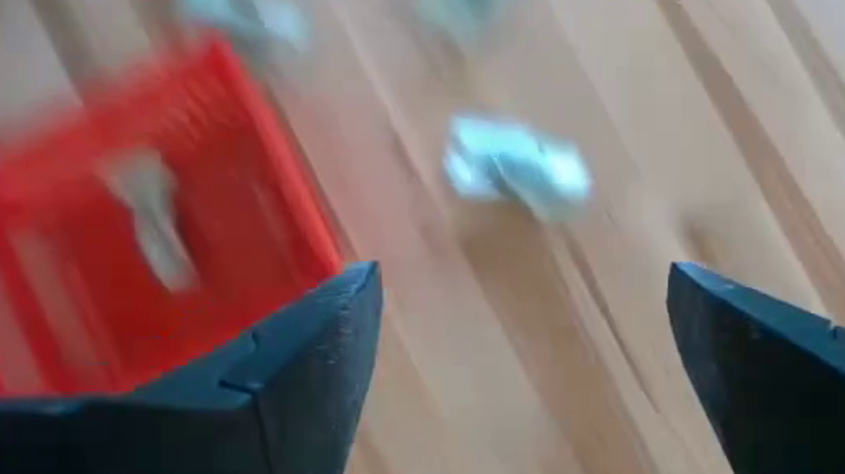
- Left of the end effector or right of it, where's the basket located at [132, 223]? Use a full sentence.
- To center on the basket located at [132, 223], the arm must translate left.
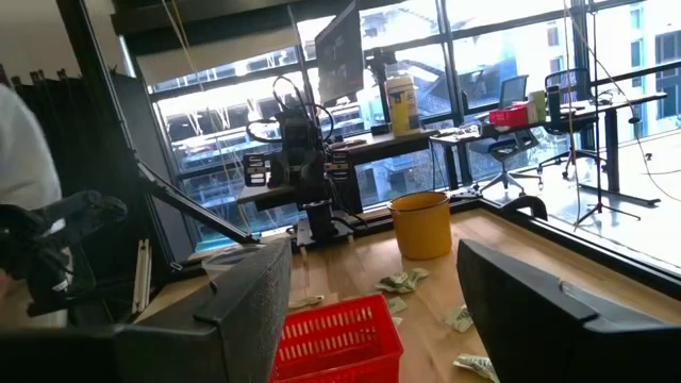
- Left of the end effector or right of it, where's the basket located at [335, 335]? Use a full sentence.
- To center on the basket located at [335, 335], the arm must translate left.
